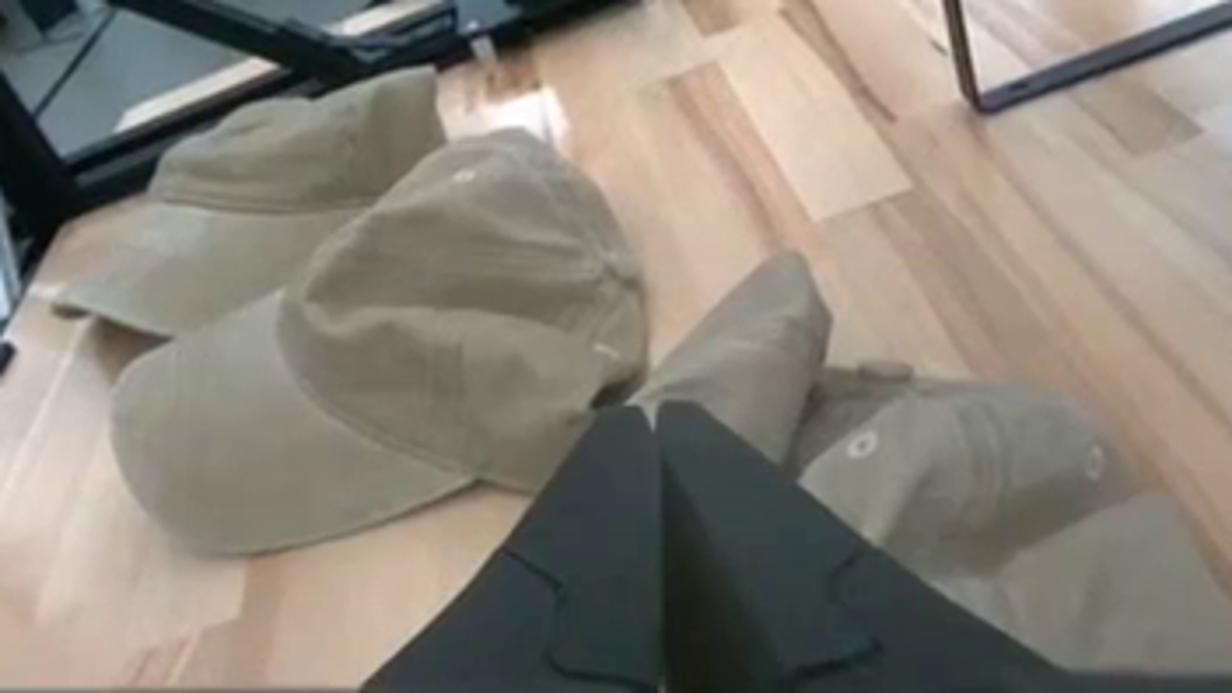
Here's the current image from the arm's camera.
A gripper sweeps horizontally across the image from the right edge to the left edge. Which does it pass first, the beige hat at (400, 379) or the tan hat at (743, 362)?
The tan hat
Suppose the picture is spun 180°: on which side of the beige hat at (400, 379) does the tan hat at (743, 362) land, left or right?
Left
